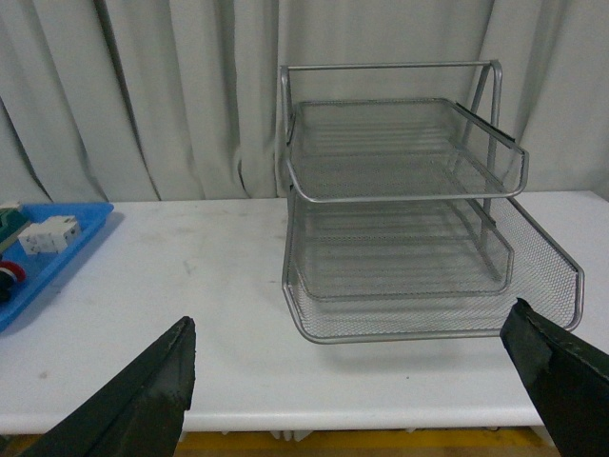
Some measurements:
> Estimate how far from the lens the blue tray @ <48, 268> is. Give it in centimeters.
Estimated at 53.6 cm.
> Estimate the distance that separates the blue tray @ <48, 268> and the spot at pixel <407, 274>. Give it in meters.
Roughly 0.510 m.
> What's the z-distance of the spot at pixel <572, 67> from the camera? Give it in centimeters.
I'd estimate 62.0 cm.
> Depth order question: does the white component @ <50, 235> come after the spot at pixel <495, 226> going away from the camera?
yes
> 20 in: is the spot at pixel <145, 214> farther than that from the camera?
yes
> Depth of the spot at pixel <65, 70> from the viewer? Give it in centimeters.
That's 59.3 cm.
